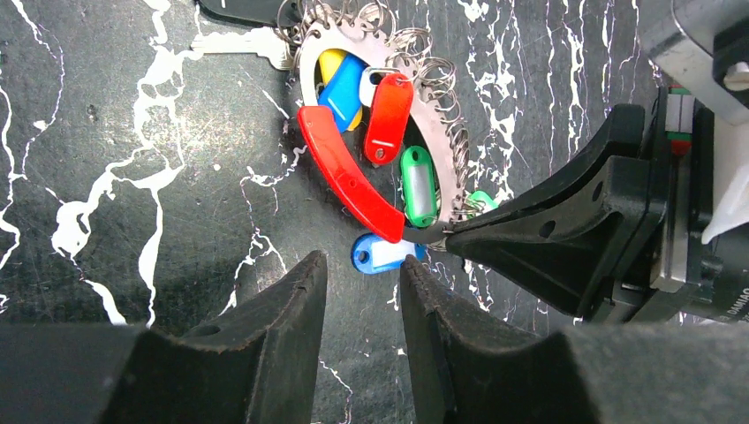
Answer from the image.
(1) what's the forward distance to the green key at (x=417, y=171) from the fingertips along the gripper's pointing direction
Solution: 0.08 m
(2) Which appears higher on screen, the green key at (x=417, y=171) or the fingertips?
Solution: the green key at (x=417, y=171)
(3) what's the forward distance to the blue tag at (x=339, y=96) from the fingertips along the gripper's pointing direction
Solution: 0.08 m
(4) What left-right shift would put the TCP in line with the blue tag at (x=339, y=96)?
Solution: left by 0.01 m
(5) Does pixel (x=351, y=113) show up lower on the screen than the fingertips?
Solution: no
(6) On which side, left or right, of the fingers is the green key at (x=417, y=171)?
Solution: right
